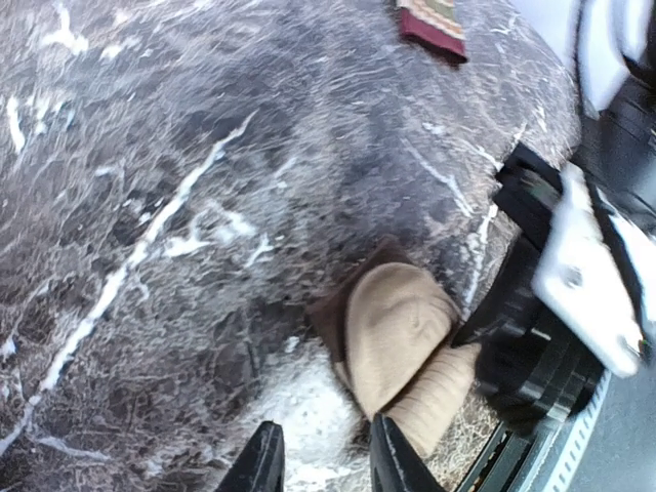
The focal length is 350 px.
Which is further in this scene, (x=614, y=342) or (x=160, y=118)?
(x=160, y=118)

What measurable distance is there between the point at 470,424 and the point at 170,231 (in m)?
0.20

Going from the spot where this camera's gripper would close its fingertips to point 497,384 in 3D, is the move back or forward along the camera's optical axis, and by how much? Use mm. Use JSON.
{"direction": "back", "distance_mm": 18}

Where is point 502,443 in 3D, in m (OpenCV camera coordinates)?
(0.123, 0.132, 0.190)

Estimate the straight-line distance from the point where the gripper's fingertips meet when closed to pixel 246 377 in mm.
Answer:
65

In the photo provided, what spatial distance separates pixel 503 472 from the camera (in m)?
0.18

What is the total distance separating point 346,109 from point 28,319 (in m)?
0.21

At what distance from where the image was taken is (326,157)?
0.634 feet

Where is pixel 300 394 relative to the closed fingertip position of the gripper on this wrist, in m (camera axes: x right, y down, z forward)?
(-0.011, 0.015, 0.061)

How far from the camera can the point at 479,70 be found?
29.7cm

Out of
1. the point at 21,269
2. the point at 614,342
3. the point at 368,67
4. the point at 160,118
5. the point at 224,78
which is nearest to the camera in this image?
the point at 614,342

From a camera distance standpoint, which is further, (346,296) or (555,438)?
(555,438)

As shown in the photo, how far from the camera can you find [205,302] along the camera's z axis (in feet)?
0.48

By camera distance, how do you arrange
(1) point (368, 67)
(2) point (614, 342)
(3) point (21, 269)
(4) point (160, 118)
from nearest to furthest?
(2) point (614, 342) → (3) point (21, 269) → (4) point (160, 118) → (1) point (368, 67)

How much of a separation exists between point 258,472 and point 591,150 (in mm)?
154

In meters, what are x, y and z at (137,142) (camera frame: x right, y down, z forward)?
(-0.091, -0.052, 0.155)

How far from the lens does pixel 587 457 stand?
21.2cm

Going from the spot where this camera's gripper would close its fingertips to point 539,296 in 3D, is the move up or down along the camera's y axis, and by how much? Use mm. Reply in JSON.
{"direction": "up", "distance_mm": 40}

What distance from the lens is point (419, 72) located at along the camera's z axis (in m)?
0.25

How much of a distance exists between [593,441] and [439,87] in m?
0.35

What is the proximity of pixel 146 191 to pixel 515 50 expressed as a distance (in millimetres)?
460

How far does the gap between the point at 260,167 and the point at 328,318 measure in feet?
0.27

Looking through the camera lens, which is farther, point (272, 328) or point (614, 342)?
point (272, 328)

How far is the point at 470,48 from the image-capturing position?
12.11 inches

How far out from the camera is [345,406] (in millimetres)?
158

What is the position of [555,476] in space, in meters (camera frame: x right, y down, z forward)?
(0.185, 0.179, 0.192)

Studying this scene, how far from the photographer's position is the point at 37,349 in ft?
0.37
